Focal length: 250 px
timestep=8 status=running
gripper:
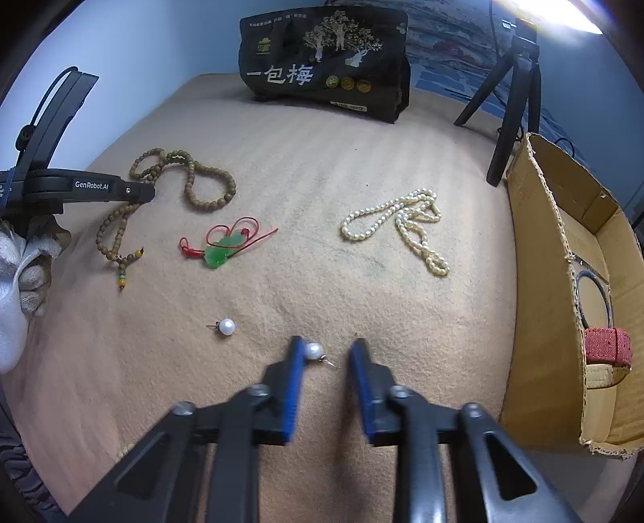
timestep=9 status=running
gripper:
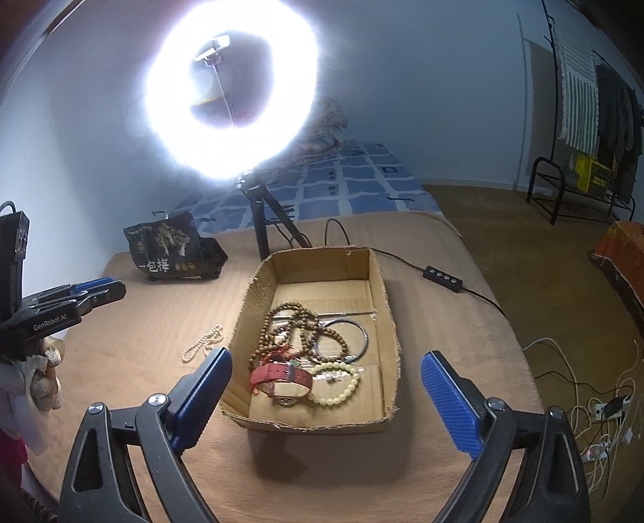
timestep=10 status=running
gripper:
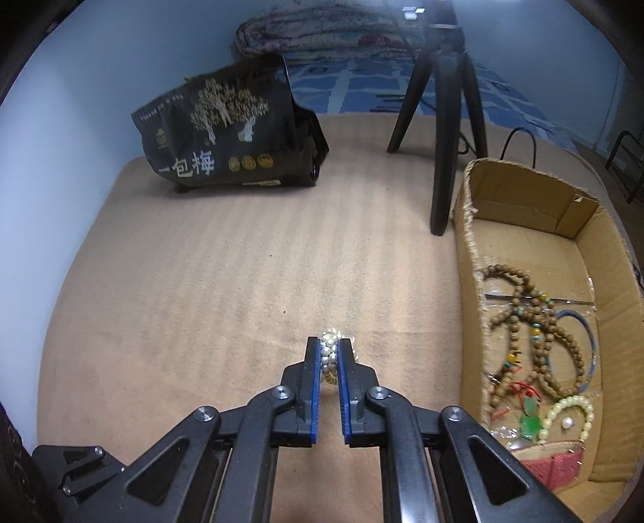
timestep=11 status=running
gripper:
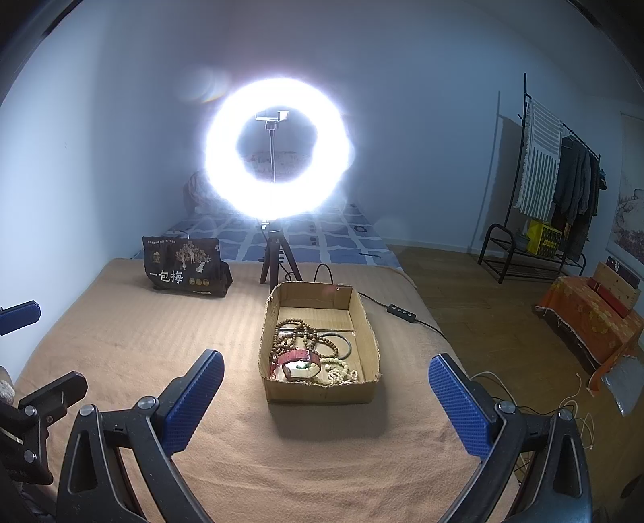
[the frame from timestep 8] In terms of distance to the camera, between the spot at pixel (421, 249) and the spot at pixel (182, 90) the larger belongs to the spot at pixel (182, 90).
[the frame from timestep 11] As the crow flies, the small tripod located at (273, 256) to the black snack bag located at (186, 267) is two hundred twenty-five millimetres.
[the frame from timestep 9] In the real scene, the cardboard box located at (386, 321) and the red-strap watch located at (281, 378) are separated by one hundred thirty-seven millimetres, point to point.
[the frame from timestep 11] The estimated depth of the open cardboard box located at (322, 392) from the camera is three hundred fifteen millimetres.
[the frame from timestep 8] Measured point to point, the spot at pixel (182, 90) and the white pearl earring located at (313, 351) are five hundred ninety-nine millimetres apart.
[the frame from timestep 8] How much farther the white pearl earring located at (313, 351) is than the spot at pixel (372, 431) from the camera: fifty-four millimetres.
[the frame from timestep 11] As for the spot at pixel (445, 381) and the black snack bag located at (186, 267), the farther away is the black snack bag located at (186, 267).
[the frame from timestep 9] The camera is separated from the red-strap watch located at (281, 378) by two hundred twenty-four millimetres.
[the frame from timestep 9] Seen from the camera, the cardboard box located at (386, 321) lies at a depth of two hundred eighty-three millimetres.
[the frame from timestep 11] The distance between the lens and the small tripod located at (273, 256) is five hundred twenty-three millimetres.
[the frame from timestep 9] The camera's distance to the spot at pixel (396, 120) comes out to one thousand three hundred millimetres.
